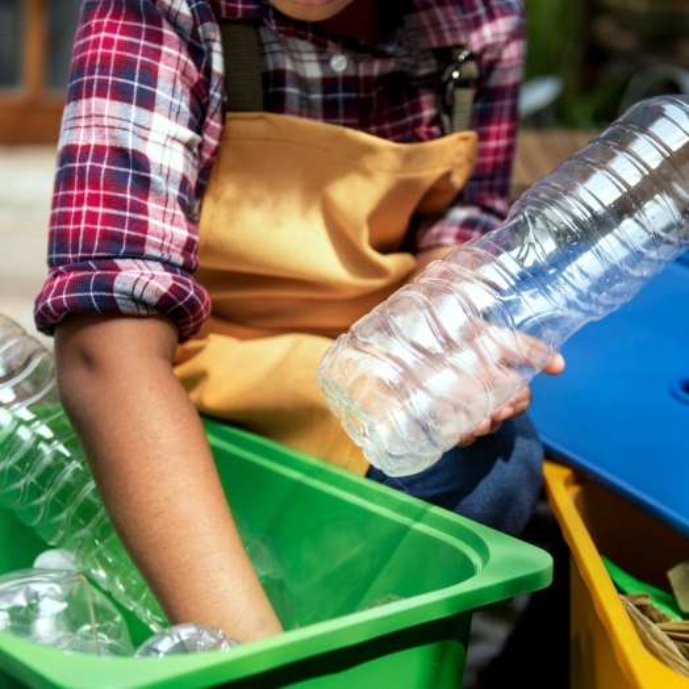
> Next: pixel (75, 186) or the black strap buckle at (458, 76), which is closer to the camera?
pixel (75, 186)
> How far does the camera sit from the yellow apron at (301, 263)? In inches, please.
46.7
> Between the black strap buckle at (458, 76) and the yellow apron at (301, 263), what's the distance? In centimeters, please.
20.3
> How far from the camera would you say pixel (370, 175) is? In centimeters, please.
120.2
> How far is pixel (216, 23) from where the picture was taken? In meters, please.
1.115
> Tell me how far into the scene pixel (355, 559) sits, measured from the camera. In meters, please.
1.127
